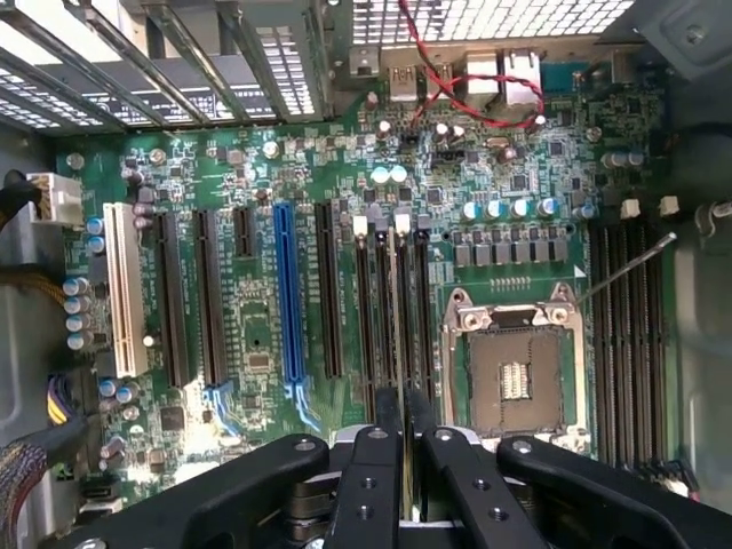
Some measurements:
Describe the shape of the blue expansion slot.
Long, narrow and straight
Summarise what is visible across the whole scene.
A green circuit board is mounted inside a metal computer case, with long slots, a processor socket and many small components on it. Cables run along the left side and a twisted red and black wire lies near the top. Dark gripper fingers reach in from the bottom edge.
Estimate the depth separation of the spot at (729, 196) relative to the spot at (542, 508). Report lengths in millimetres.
Roughly 109 mm farther from the camera.
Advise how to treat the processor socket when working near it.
Avoid touching its delicate contacts
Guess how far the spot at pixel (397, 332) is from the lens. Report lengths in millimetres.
Looks like 231 mm.
